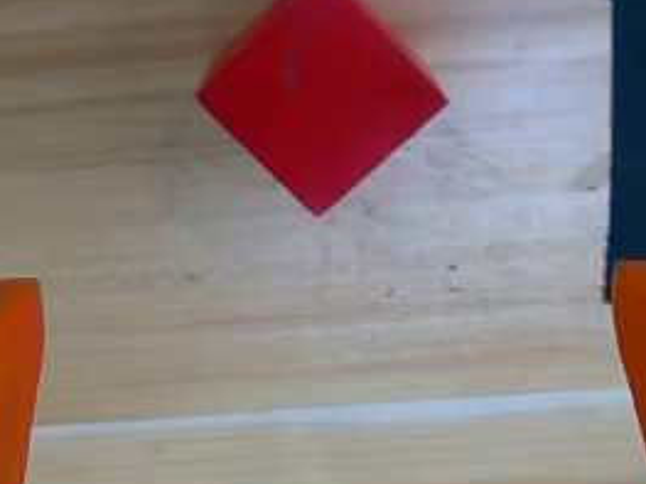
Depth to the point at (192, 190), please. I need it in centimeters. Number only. 26
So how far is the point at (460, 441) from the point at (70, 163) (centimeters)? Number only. 14
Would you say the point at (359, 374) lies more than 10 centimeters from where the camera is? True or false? true
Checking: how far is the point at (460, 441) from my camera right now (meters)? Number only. 0.29
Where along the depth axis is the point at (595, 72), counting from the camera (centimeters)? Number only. 25
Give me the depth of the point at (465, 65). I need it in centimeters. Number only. 25
